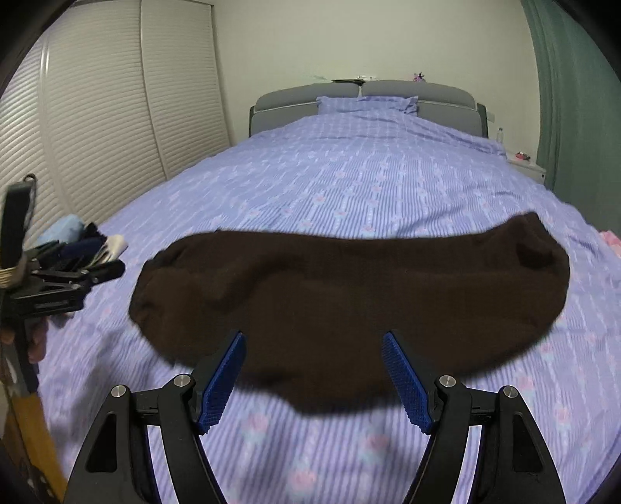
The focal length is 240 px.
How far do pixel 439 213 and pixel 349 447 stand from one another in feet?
1.254

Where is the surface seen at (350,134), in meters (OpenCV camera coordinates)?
(0.178, -0.685, 1.091)

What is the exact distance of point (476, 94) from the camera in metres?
1.157

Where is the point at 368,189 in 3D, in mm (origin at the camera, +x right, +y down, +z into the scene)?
(110, -163, 478)

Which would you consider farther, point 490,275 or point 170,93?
point 170,93

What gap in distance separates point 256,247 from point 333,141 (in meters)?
0.916

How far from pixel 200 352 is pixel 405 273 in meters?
0.226

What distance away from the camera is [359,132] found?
108.5 cm

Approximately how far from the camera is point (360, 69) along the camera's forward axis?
1.391 m

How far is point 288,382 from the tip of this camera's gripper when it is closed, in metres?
0.063

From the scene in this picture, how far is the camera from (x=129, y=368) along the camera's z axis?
0.211 m

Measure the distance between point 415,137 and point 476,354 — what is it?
1.182 meters

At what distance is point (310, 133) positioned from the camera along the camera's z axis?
1.163 meters

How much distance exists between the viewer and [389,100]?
4.070 ft

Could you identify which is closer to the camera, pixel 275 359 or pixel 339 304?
pixel 275 359

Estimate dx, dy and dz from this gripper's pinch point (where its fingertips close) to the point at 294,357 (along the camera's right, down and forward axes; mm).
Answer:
(-19, 37, 57)

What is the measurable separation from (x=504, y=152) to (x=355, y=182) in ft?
3.625

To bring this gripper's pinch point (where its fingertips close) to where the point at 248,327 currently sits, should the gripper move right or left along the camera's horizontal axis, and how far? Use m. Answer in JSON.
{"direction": "left", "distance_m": 0.064}

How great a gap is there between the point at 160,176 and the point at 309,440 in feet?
6.397

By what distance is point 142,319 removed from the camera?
0.715ft

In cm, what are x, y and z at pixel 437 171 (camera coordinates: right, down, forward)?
(32.1, -25.4, 53.8)

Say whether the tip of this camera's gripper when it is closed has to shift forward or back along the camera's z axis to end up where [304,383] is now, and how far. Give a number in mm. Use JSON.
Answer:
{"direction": "forward", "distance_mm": 35}

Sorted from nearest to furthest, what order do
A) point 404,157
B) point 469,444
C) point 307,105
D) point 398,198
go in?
point 469,444 < point 398,198 < point 404,157 < point 307,105

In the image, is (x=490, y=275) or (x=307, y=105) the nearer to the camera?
(x=490, y=275)

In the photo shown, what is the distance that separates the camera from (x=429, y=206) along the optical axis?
0.400 m

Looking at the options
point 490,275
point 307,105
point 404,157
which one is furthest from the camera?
point 307,105

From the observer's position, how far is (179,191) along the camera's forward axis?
0.682 meters
